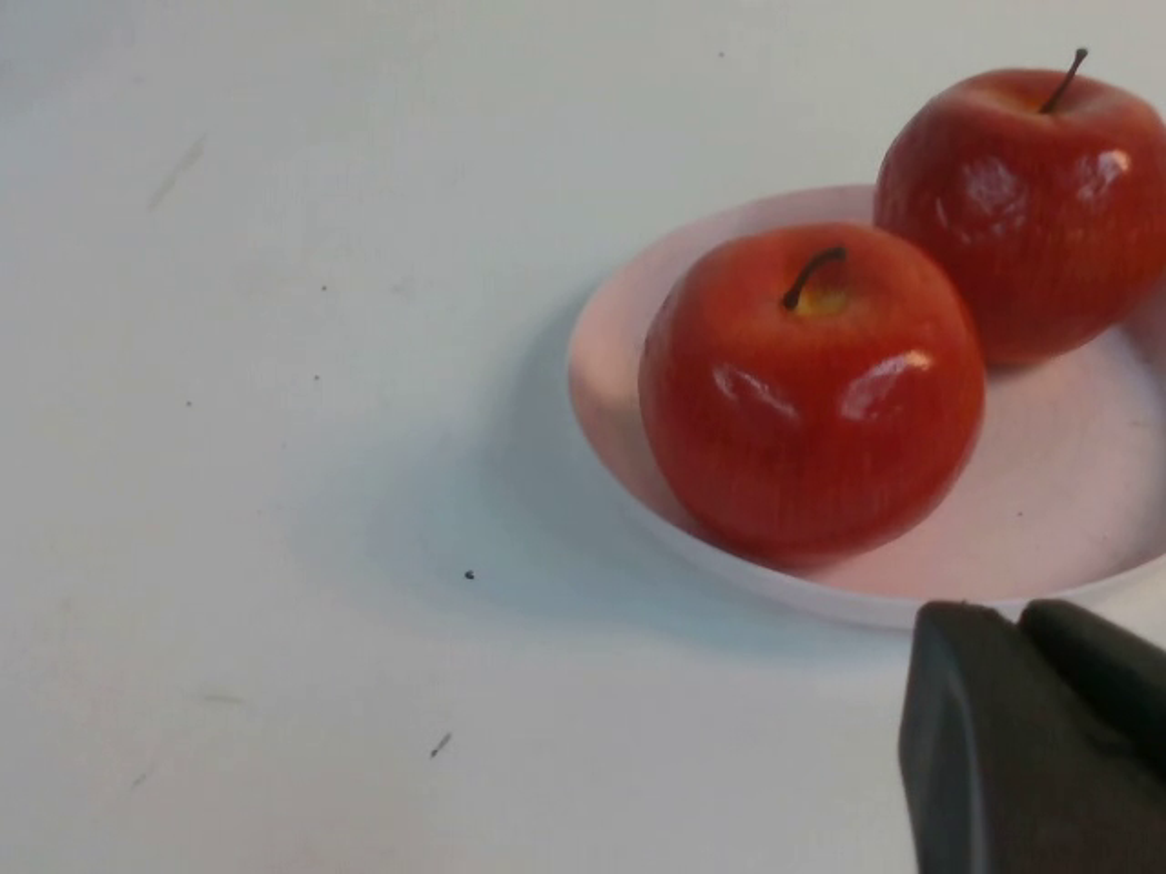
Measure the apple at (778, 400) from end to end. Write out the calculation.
Physical size ~ 7.4 cm
Edge pixels: (648, 435), (977, 349)
Apparent size = sqrt((977 - 648)**2 + (435 - 349)**2) = 340 px
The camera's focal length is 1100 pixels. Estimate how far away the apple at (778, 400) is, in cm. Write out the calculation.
Depth = focal length * physical size / apparent size = 1100 * 7.4 / 340 = 23.9 cm
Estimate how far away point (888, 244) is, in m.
0.25
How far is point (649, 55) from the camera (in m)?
0.53
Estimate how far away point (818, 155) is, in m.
0.44
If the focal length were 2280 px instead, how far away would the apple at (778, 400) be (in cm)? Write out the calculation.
Depth = focal length * physical size / apparent size = 2280 * 7.4 / 340 = 49.6 cm
